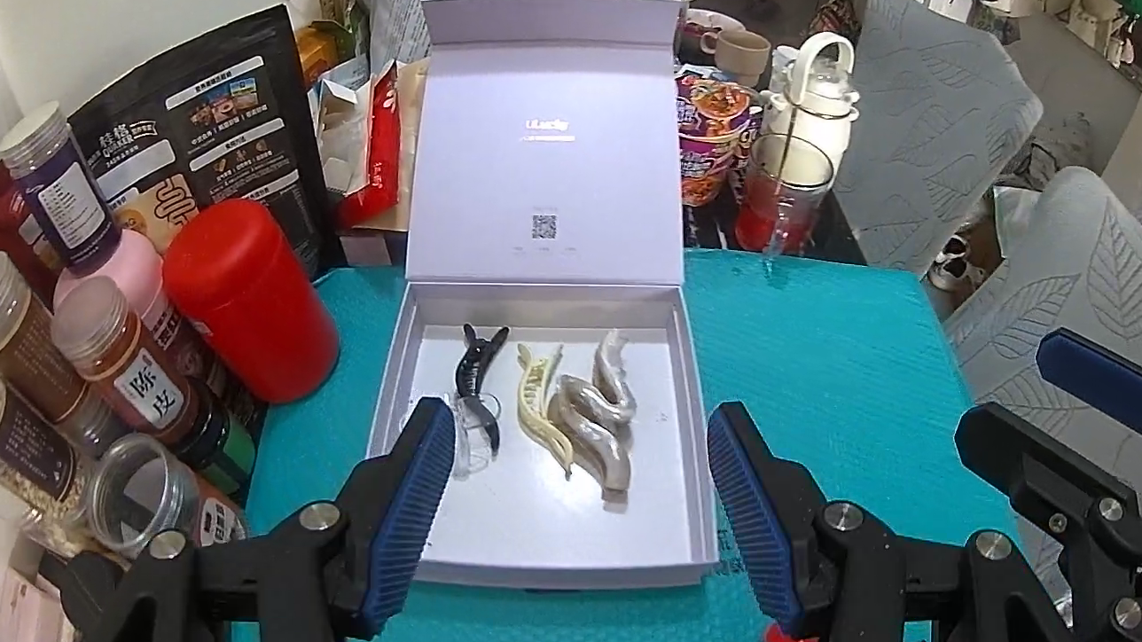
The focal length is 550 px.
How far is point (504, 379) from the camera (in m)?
0.427
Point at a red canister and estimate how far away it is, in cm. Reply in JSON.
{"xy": [235, 277], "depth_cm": 31.6}
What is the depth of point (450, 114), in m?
0.448
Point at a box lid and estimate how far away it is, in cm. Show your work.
Pixel: (545, 153)
Opposite edges: (419, 137), (676, 140)
Span in pixels = √((676 - 419)² + (140 - 137)²) = 257 px
True span ≈ 21.9 cm
Distance from the camera = focal length · true span / span in pixels = 550 · 21.9 / 257 = 46.9 cm
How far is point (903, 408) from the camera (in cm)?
40.1
